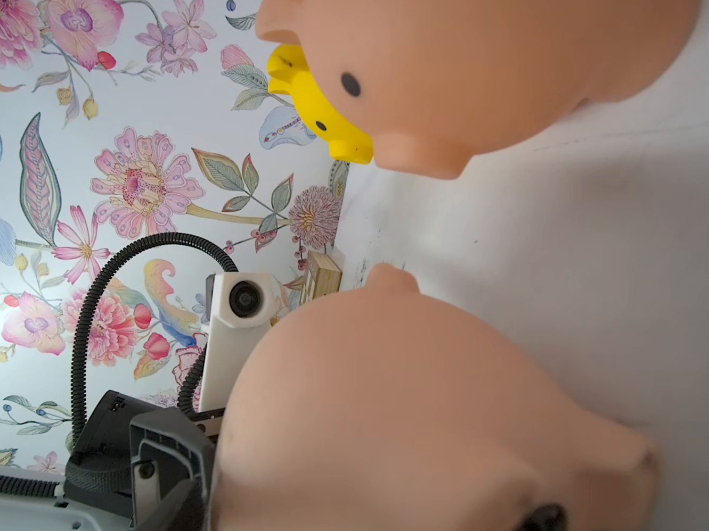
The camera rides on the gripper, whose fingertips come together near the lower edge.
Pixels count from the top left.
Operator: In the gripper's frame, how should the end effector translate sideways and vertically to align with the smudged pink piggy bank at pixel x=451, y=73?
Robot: right: 2.8 centimeters / up: 9.5 centimeters
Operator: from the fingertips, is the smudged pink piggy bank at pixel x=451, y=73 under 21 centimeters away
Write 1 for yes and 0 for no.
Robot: 1
